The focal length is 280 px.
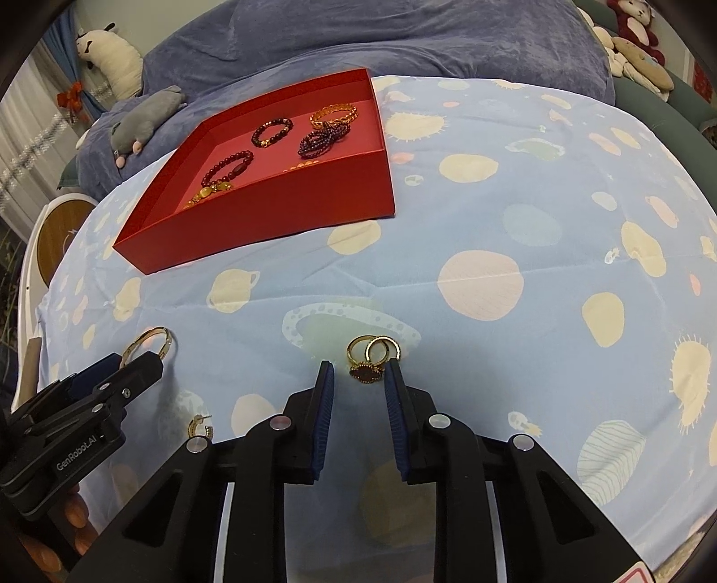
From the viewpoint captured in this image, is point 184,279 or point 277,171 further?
point 277,171

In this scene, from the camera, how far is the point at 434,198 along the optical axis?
0.176 meters

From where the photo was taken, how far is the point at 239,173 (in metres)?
0.253

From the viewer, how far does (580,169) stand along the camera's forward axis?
167 mm

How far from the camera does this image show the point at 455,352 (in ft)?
0.410

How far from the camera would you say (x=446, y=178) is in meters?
0.184

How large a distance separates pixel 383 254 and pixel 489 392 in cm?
9.5

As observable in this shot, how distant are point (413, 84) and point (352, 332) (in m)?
0.365

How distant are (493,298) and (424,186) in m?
0.098

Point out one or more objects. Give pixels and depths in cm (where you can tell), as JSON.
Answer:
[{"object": "dark red flower", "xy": [365, 372], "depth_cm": 12.9}, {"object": "small gold hoop earring", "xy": [200, 426]}]

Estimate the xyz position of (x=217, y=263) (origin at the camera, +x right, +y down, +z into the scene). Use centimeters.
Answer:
(-10.7, -2.9, 18.8)

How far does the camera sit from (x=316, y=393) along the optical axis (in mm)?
93

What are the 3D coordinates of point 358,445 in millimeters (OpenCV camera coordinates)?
(-1, 64, 113)

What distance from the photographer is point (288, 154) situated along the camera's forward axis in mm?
250

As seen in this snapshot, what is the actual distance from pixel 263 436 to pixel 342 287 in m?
0.102

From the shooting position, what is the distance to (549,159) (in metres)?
0.178

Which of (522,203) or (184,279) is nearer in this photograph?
(522,203)

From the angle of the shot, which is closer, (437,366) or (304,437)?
(304,437)
